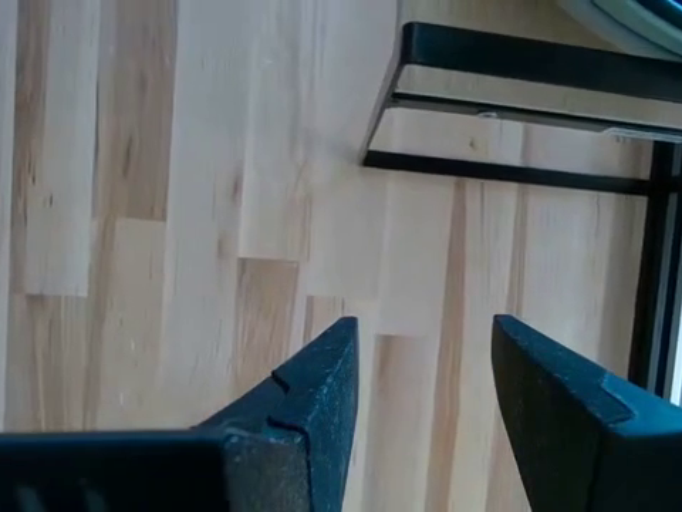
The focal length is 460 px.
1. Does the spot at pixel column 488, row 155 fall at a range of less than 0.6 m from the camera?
Yes.
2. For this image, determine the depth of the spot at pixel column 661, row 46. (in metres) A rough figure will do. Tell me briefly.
It's roughly 0.12 m from the lens.
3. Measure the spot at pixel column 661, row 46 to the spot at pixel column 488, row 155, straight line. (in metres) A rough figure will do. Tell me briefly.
~0.18 m
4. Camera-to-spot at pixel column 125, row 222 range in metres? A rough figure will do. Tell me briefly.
I'd say 0.29 m.
